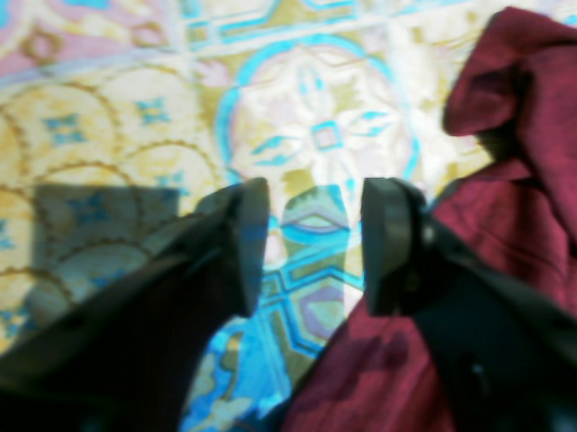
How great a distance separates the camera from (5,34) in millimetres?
121

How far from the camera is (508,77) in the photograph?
14.0cm

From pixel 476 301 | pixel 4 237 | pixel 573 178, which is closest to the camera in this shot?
pixel 476 301

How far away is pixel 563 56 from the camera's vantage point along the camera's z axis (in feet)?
0.427

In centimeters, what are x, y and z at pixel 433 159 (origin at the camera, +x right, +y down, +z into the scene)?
(6.8, -2.6, 14.6)

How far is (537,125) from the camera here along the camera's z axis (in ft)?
0.441

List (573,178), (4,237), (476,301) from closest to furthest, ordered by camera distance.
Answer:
(476,301), (4,237), (573,178)

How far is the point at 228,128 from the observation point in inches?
5.18

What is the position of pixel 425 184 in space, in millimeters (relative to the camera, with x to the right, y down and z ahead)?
(63, -15, 144)

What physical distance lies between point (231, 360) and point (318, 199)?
72 millimetres

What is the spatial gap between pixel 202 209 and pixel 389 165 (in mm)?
81

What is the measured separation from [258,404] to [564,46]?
0.205 m

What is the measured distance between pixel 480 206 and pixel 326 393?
0.363 feet

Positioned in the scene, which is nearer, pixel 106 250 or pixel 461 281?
pixel 461 281

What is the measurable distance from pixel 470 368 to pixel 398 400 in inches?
2.79

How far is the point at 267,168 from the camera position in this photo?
0.437 feet

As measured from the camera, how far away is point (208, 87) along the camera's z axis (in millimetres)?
131

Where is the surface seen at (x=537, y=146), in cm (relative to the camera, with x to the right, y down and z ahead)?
(11.4, -3.2, 13.7)

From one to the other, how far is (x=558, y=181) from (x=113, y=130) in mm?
193

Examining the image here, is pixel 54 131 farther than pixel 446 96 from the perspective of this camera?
No

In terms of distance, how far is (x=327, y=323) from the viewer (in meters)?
0.134

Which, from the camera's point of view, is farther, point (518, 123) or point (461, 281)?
point (518, 123)

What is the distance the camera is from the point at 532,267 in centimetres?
14.4
